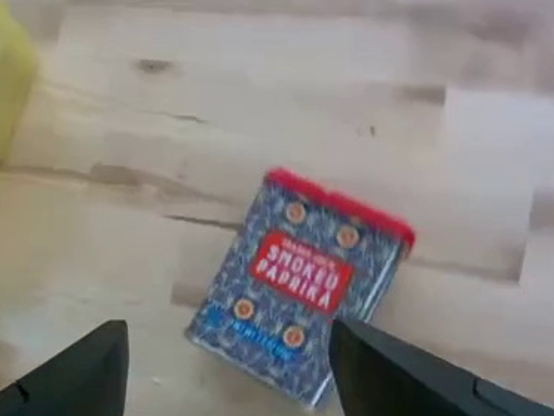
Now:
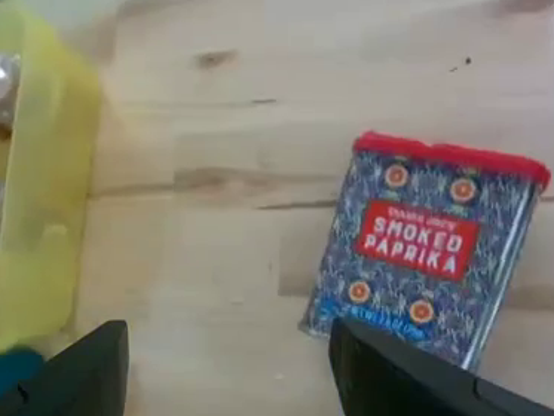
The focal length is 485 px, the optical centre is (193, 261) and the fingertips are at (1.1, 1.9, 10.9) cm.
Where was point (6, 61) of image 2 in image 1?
out of view
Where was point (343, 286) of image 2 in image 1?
[231, 301]
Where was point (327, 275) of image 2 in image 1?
[218, 289]
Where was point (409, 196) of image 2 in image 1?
[303, 233]
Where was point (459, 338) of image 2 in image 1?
[320, 365]
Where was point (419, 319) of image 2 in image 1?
[290, 344]
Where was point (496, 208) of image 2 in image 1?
[370, 258]
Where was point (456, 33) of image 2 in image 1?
[368, 106]
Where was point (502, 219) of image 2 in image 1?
[373, 268]
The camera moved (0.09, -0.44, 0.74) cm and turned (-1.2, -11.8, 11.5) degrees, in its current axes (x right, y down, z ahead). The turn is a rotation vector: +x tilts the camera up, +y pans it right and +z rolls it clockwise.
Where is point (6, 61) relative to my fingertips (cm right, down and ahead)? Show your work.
Match in image 1: out of view, so can't triangulate
Depth ≈ 25.8 cm
Right of the camera ≈ -10.1 cm
Down from the camera ≈ -10.7 cm
From the fingertips = (right, down, depth) − fingertips = (-10.1, -10.7, 25.8) − (1.1, 1.9, 10.9) = (-11.2, -12.6, 14.9) cm
Is that point where the fingertips would close? no
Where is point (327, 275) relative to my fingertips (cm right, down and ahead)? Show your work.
Match in image 1: (218, 289)
Lens distortion: small
Without the rotation = (218, 289) rotated by (1.2, 11.8, -11.5) degrees = (324, 264)
Shift in y = 264 − 275 = -11 px
Pixels from centre = 264 − 261 = 3 px
Depth = (focal length × move down − pixels from centre × move ahead) ÷ shift = (485 × (-0.44) − 3 × 0.74) ÷ (-11) = (-213.4 − 2.22) ÷ (-11) = -215.62 ÷ (-11) = 19.6 cm
Right of the camera = (x − centre x) × depth ÷ focal length = (327 − 193) × 19.6 ÷ 485 = 5.4 cm
Down from the camera = (y − centre y) × depth ÷ focal length = (275 − 261) × 19.6 ÷ 485 = 0.6 cm
From the fingertips = (right, down, depth) − fingertips = (5.4, 0.6, 19.6) − (1.1, 1.9, 10.9) = (4.3, -1.3, 8.7) cm
Is that point where the fingertips would close? no
